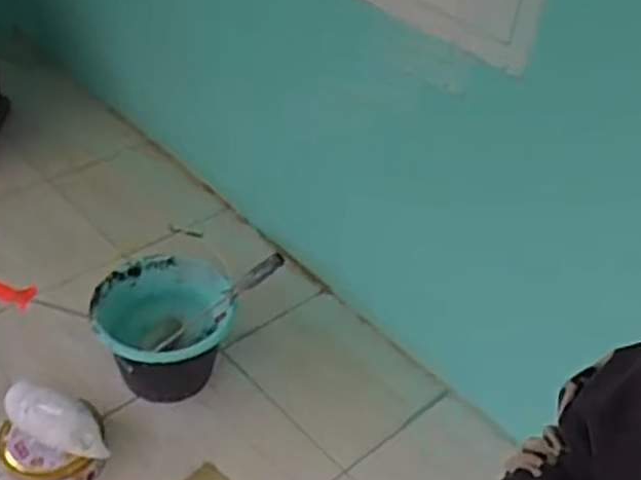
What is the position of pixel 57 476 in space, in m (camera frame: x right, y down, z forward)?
(-0.481, 0.431, 1.395)

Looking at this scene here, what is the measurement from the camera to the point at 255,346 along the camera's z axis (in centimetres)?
171.8

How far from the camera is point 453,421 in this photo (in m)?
1.648

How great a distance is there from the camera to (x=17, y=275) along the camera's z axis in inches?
78.05

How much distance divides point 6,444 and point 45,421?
110mm

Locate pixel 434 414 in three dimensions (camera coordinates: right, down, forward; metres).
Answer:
(0.238, 0.368, 1.631)

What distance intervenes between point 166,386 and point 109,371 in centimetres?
13.1

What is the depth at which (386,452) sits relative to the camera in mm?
1604

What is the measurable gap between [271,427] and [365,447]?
19.9 centimetres

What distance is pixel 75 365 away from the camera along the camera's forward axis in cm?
164.0

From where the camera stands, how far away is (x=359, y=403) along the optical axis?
66.53 inches

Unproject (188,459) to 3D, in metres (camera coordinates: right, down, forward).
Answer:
(-0.253, 0.422, 1.474)

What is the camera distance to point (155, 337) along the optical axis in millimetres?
1561

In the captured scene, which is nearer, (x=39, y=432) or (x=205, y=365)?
(x=39, y=432)

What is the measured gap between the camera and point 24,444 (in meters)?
1.403

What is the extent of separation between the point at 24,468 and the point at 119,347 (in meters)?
0.270

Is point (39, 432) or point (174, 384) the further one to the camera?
point (174, 384)

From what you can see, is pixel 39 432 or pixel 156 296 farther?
pixel 156 296

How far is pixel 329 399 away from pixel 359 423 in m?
0.083

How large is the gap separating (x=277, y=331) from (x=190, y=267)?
27.1 centimetres

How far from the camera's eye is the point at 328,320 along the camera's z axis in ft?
5.994
